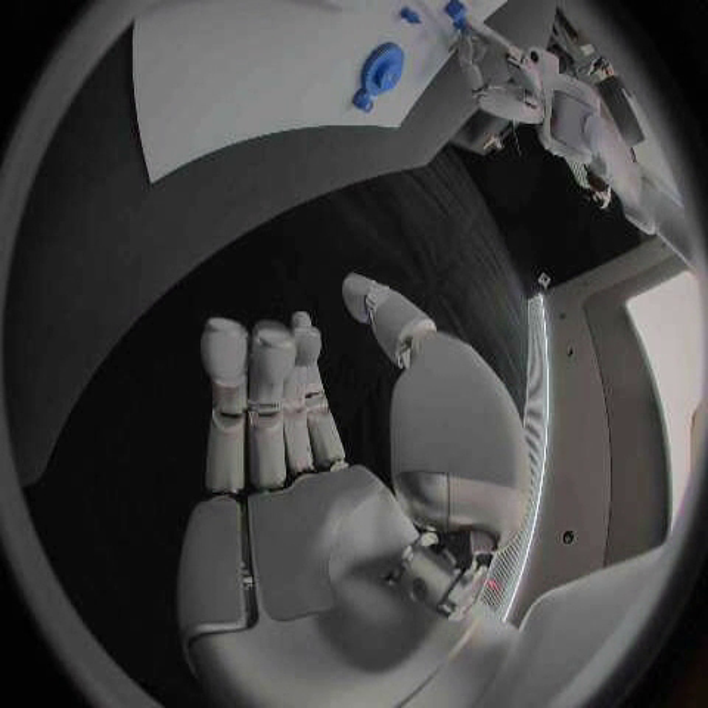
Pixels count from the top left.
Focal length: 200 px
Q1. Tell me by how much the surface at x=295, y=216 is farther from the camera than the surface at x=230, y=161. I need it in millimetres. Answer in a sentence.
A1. The camera's distance to the surface at x=295, y=216 is greater than its distance to the surface at x=230, y=161 by 189 mm.

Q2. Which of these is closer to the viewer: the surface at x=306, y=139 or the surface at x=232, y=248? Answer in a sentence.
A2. Between the surface at x=306, y=139 and the surface at x=232, y=248, the one that comes first in depth is the surface at x=306, y=139.

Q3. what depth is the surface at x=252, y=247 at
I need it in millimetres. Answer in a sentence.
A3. In this image, the depth of the surface at x=252, y=247 is roughly 280 mm.

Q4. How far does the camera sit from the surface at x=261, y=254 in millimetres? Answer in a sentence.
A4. The estimated depth of the surface at x=261, y=254 from the camera is 291 mm.

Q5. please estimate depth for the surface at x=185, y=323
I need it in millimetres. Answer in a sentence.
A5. The estimated depth of the surface at x=185, y=323 from the camera is 218 mm.

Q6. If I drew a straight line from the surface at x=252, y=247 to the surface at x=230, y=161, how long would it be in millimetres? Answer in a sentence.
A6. The surface at x=252, y=247 and the surface at x=230, y=161 are 148 mm apart.

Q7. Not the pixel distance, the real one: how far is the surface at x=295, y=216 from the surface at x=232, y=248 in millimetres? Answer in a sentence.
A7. A string stretched from the surface at x=295, y=216 to the surface at x=232, y=248 would measure 130 mm.

